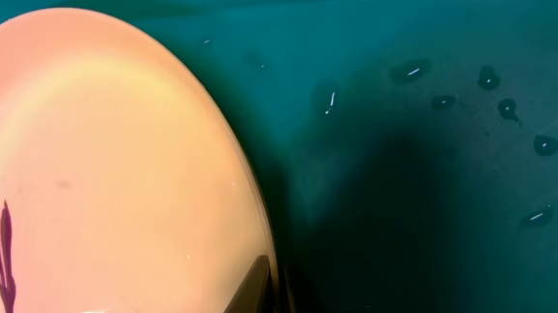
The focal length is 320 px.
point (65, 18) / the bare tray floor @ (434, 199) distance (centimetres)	15.0
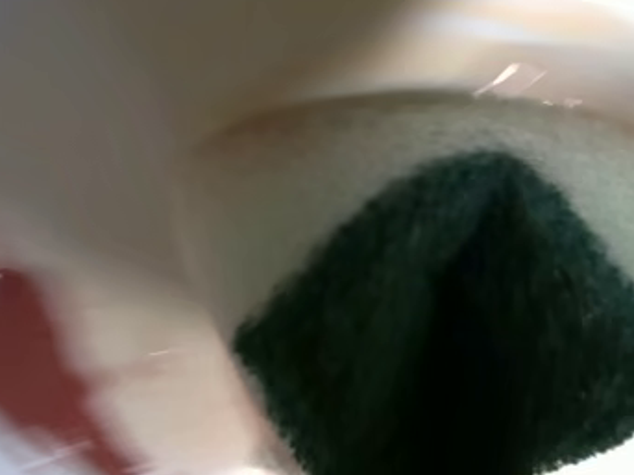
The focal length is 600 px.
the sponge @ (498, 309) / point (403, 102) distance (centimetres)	2.8
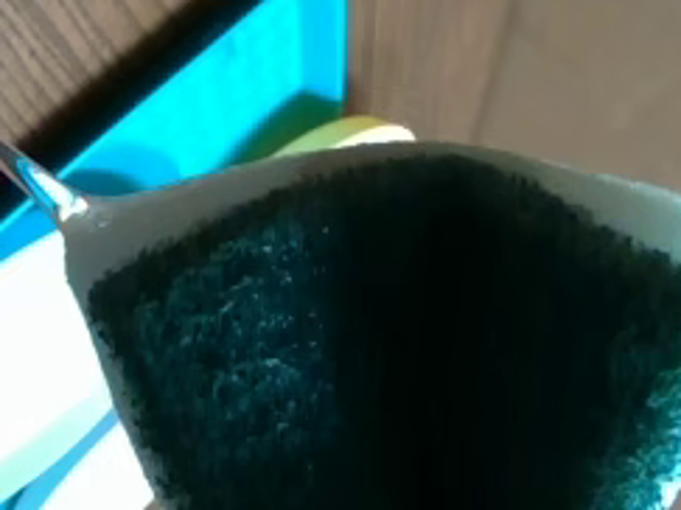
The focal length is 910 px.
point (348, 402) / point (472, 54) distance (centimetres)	61.2
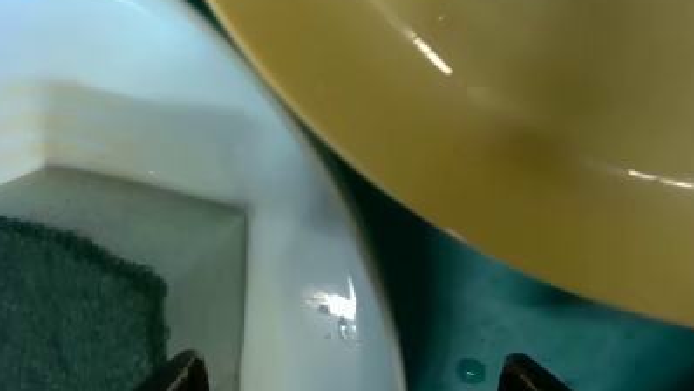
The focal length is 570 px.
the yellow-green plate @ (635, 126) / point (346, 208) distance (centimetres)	5.2
